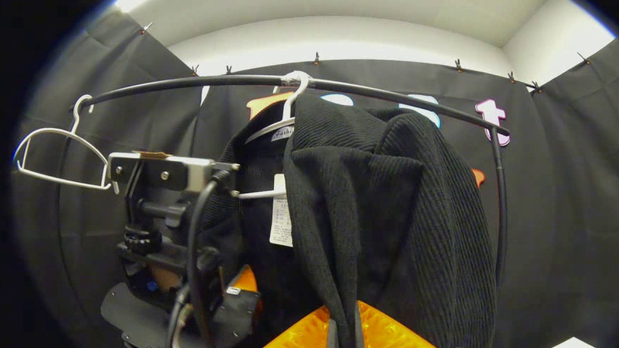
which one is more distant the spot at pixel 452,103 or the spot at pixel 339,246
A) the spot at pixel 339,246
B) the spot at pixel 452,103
B

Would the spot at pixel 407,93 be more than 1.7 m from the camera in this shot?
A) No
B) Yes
A

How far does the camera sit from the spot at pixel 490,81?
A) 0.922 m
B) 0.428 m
A

